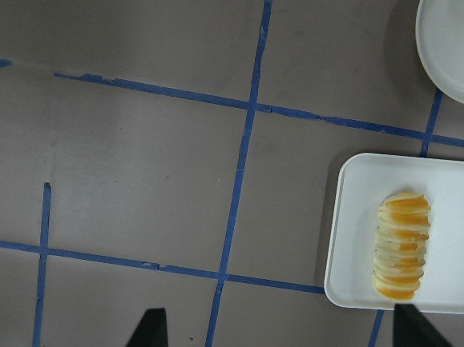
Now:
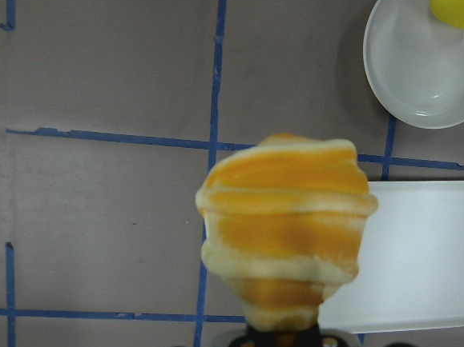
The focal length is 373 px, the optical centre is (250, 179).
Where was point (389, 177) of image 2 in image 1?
[427, 155]
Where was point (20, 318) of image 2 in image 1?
[51, 257]
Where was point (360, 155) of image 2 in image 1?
[399, 129]
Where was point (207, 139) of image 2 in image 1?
[247, 99]
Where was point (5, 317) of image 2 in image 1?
[37, 254]
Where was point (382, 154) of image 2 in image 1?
[423, 130]
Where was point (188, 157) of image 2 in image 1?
[226, 115]
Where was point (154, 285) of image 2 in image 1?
[181, 240]
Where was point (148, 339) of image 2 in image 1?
[171, 291]
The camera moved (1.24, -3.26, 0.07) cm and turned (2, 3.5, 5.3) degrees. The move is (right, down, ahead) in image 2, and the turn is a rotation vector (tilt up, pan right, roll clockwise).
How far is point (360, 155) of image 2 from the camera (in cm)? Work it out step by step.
In image 1: (399, 129)
Lens distortion: small
Without the rotation = (399, 129) rotated by (-2, -3.5, -5.3) degrees = (368, 131)
Disparity in y = 131 - 155 = -24 px
Pixels from centre = 131 - 179 = -48 px
Depth = (focal length × move down - pixels from centre × move ahead) / disparity = (373 × (-3.26) - (-48) × 0.07) / (-24) = (-1215.98 - (-3.36)) / (-24) = -1212.62 / (-24) = 50.5 cm
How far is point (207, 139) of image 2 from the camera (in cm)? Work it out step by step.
In image 1: (247, 99)
Lens distortion: small
Without the rotation = (247, 99) rotated by (-2, -3.5, -5.3) degrees = (218, 114)
Disparity in y = 114 - 139 = -25 px
Pixels from centre = 114 - 179 = -65 px
Depth = (focal length × move down - pixels from centre × move ahead) / disparity = (373 × (-3.26) - (-65) × 0.07) / (-25) = (-1215.98 - (-4.55)) / (-25) = -1211.43 / (-25) = 48.5 cm
